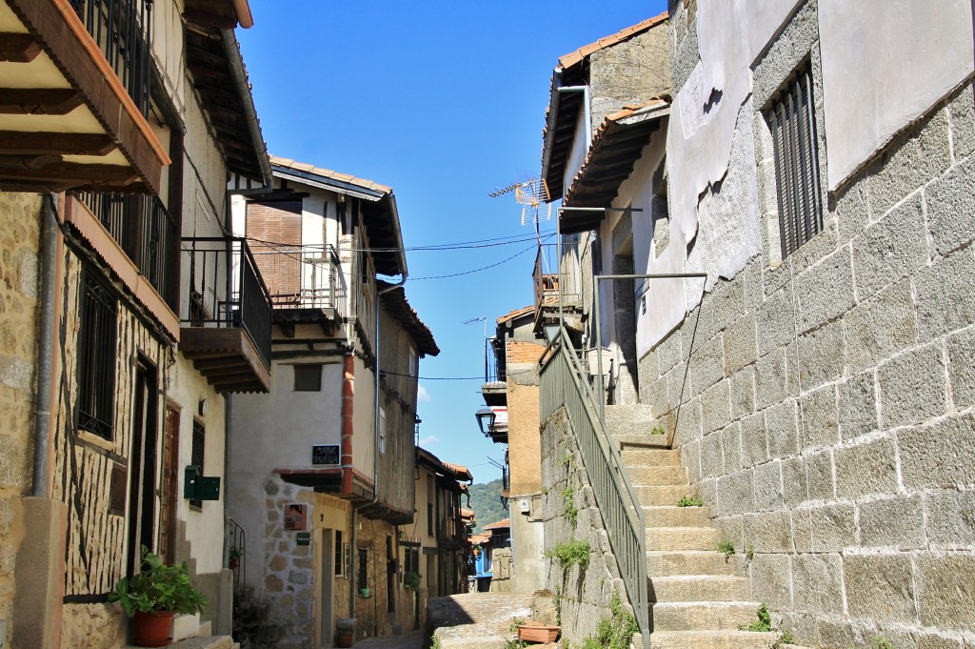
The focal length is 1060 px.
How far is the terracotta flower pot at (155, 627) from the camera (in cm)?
857.8
